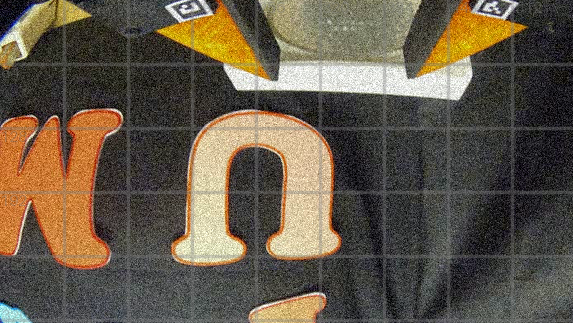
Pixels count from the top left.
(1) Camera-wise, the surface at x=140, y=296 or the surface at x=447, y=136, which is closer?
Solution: surface at x=140, y=296
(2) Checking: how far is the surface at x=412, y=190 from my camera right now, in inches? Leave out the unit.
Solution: 26.3
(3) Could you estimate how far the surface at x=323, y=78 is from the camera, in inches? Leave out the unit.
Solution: 9.1
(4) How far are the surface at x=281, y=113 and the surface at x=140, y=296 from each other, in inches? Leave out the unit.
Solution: 19.4
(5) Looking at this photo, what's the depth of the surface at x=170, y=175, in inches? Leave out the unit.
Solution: 17.5
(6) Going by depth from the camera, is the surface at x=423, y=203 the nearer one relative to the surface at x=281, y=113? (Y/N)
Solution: N
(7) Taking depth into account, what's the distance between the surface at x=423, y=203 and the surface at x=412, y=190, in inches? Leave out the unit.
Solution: 2.4
